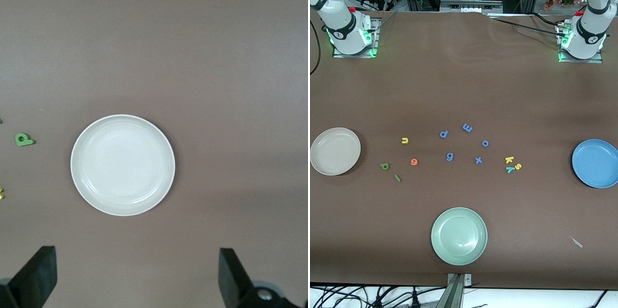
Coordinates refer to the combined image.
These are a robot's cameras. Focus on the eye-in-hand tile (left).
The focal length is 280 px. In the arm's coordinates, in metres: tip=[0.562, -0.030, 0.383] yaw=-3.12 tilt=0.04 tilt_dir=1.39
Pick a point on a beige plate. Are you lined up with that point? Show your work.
Beige plate: pixel (123, 164)
Where the gripper would land: (152, 152)
Gap right in the image ≈ -0.059 m
Gap up in the image ≈ -0.023 m
Image right, in the arm's axes = (cos(yaw), sin(yaw)) = (cos(-3.12), sin(-3.12)) = (-1.000, -0.022)
Image up, in the arm's axes = (-sin(yaw), cos(yaw)) = (0.022, -1.000)
Move = gap right * image right + gap up * image up = -0.059 * (-1.000, -0.022) + (-0.023) * (0.022, -1.000) = (0.058, 0.024) m
Goal = tip + move = (0.562, -0.030) + (0.058, 0.024) = (0.620, -0.006) m
Length of the move = sqrt(0.058^2 + 0.024^2) = 0.063 m
Lined up (within 0.02 m)? 0.063 >= 0.02, so no
